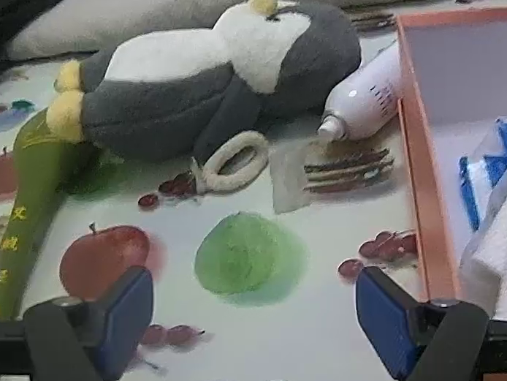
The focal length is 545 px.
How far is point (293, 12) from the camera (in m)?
0.545
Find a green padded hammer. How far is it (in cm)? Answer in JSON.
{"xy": [34, 187], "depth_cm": 49.8}
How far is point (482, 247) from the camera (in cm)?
31.9
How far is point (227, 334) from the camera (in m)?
0.366
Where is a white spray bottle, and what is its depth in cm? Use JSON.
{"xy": [366, 102], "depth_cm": 50.0}
